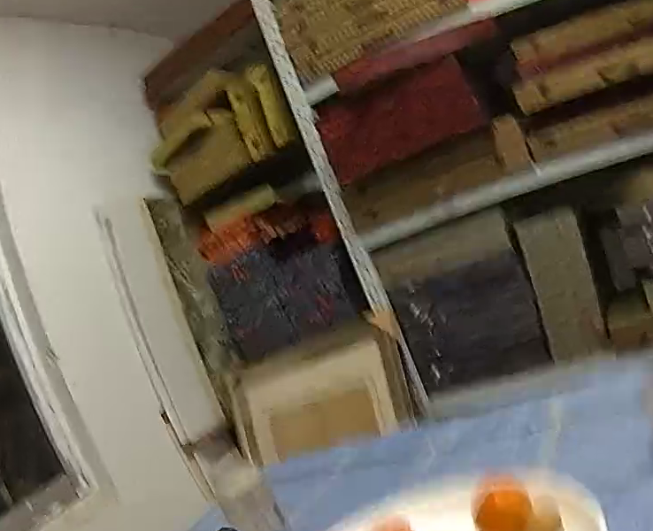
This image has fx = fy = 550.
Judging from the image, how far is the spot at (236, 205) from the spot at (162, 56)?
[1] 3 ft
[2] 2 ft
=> [1] 3 ft
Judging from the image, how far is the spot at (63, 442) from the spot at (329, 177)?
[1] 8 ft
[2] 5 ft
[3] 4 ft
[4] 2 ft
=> [3] 4 ft
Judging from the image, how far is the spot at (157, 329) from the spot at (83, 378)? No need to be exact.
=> 1 ft
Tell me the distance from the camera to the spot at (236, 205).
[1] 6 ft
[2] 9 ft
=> [1] 6 ft
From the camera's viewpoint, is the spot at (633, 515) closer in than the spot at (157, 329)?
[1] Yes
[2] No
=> [1] Yes
